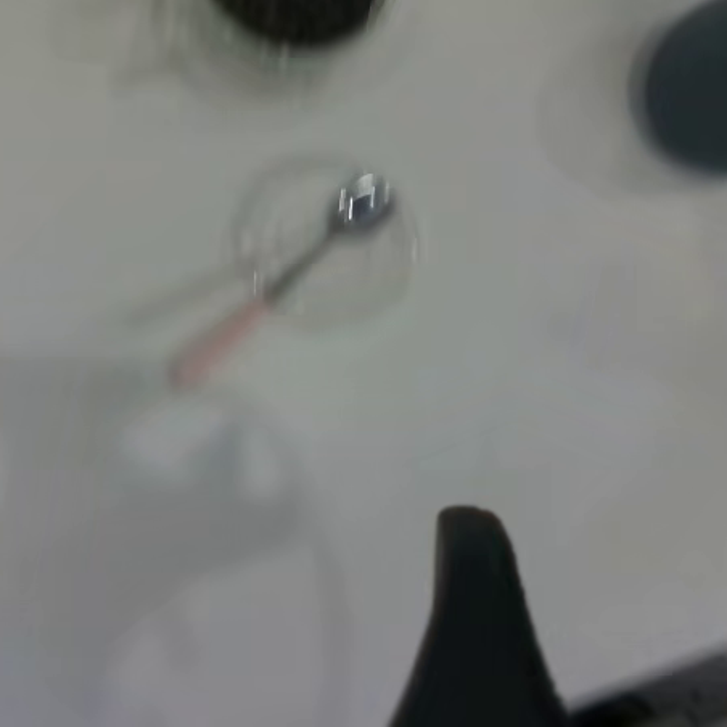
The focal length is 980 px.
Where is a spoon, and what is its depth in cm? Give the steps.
Pixel: (364, 205)
Edge pixels: (181, 387), (387, 181)
Size in the image = sqrt((387 - 181)^2 + (387 - 181)^2) = 291 px
Physical size ≈ 14.4 cm
Depth = focal length * physical size / size in the image = 980 * 14.4 / 291 = 48.5 cm
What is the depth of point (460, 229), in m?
0.498
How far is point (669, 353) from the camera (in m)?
0.517
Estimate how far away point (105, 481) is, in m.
0.462
